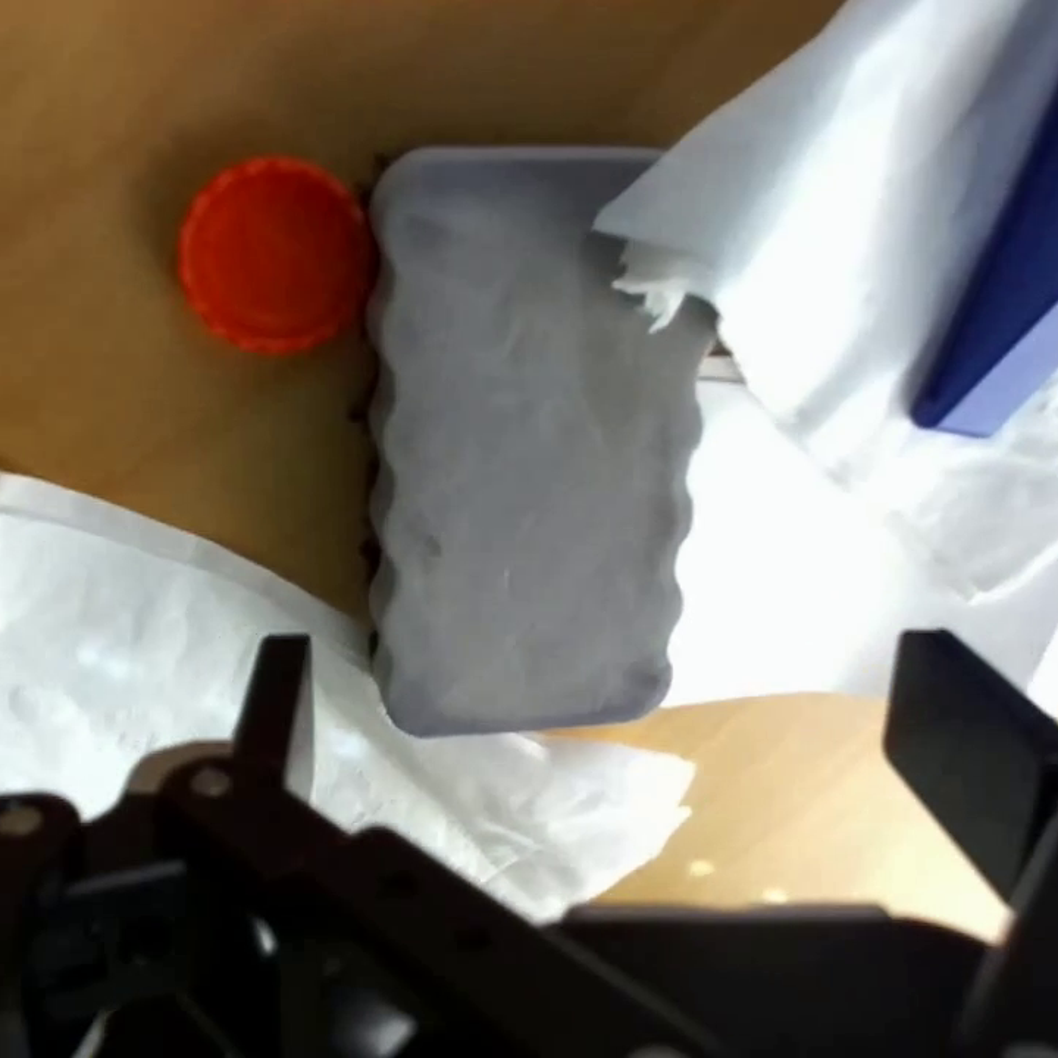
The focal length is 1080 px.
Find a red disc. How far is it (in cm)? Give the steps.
Location: (276, 254)
Endpoints: (249, 159), (301, 351)
Span in pixels = sqrt((301 - 249)**2 + (351 - 159)**2) = 199 px
Physical span ~ 3.2 cm
Distance = focal length * physical span / span in pixels = 1080 * 3.2 / 199 = 17.4 cm
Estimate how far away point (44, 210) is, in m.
0.171
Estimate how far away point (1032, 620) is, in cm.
24.2
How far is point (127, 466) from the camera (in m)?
0.196
